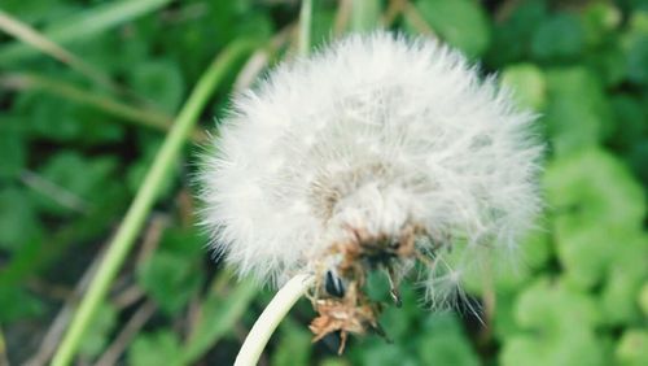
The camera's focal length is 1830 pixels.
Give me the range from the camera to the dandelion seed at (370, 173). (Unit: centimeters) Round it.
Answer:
About 23cm
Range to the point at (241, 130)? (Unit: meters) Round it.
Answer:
About 0.24m
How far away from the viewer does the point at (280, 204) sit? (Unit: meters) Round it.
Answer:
About 0.23m
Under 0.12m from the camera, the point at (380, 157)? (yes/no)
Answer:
No
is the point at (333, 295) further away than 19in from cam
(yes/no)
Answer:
No
